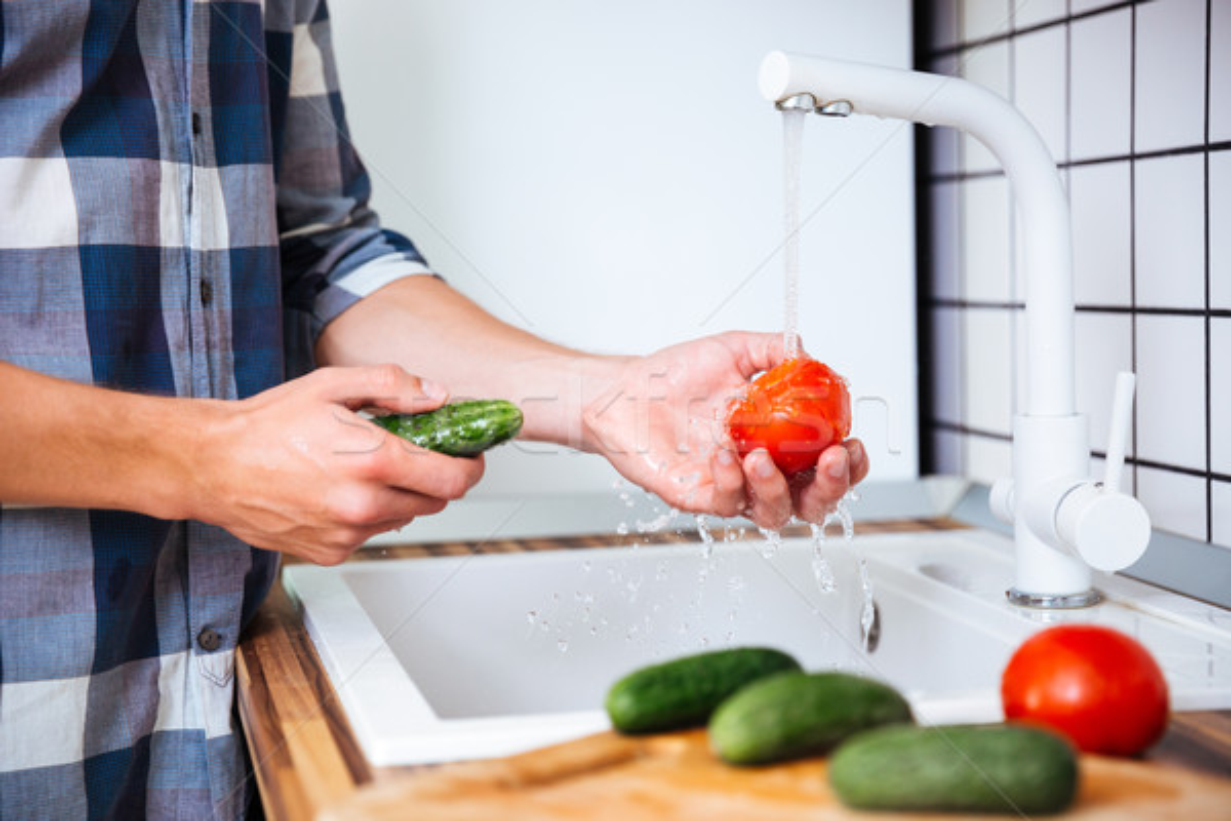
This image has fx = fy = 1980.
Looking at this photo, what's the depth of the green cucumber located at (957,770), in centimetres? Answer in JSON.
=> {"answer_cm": 79.5}
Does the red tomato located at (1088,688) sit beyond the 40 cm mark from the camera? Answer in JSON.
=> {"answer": true}
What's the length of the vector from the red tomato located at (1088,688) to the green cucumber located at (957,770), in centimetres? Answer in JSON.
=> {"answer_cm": 10.8}
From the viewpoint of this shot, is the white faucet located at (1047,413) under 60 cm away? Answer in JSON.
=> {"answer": false}
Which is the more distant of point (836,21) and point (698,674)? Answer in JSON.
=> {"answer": "point (836,21)"}
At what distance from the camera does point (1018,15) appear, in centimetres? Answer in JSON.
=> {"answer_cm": 137.5}
